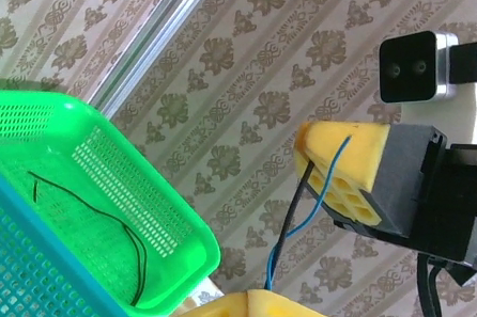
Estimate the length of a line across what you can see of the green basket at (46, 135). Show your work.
True span ≈ 36.9 cm
Edge pixels: (5, 91), (188, 292)
Span in pixels = sqrt((188 - 5)^2 + (292 - 91)^2) = 272 px
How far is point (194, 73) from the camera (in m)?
0.771
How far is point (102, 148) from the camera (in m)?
0.703
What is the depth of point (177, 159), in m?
0.808
